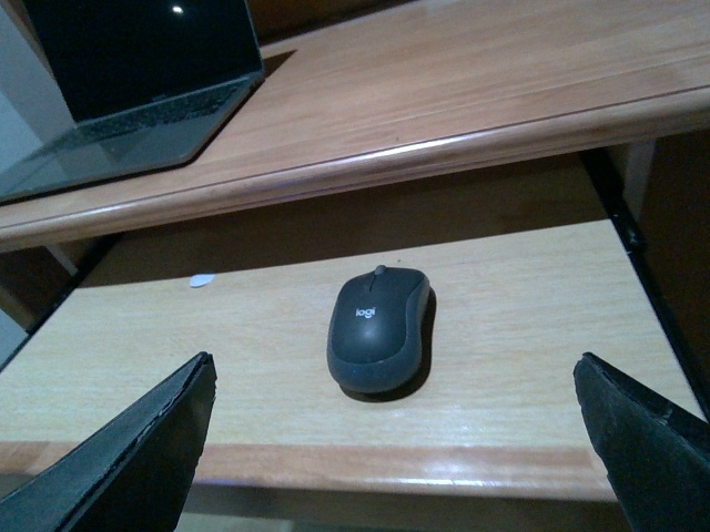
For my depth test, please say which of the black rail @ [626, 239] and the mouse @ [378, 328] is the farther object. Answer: the black rail
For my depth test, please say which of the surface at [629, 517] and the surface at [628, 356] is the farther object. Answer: the surface at [628, 356]
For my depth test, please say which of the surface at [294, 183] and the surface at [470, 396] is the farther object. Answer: the surface at [294, 183]
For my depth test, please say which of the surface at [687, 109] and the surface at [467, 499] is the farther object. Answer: the surface at [687, 109]
